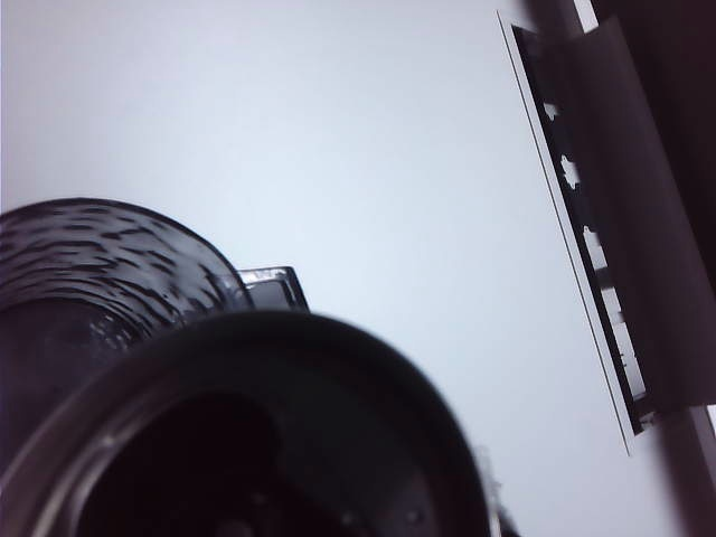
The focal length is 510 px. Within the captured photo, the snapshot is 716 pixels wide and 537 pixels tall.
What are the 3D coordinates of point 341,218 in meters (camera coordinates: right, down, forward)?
(-0.013, -0.028, 0.292)

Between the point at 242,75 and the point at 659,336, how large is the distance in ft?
1.377

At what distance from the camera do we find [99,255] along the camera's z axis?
147mm

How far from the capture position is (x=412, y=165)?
34.0 centimetres

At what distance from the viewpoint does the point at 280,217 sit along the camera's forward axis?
0.877 ft

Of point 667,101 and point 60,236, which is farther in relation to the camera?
point 667,101

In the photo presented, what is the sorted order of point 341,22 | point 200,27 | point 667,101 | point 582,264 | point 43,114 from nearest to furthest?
point 43,114 → point 200,27 → point 341,22 → point 582,264 → point 667,101

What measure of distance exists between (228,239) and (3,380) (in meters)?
0.105

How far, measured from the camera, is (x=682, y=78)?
0.464 meters

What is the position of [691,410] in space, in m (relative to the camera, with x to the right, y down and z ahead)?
(0.305, 0.133, 0.475)

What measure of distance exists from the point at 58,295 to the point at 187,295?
0.057m

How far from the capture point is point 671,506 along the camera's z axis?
1.358 ft

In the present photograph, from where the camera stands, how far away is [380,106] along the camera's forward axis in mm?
338

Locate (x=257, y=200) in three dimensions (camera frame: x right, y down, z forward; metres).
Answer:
(-0.055, -0.034, 0.262)

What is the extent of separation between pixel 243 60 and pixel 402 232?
0.134 meters

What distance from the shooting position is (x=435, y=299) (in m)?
0.319

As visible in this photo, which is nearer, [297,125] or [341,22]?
[297,125]

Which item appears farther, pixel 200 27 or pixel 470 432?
pixel 470 432

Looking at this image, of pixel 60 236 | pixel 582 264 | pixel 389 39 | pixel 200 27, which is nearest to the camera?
pixel 60 236

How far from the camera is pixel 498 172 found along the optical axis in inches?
15.63

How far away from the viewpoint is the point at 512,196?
0.400 meters

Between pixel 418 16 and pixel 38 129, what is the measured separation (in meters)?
0.286
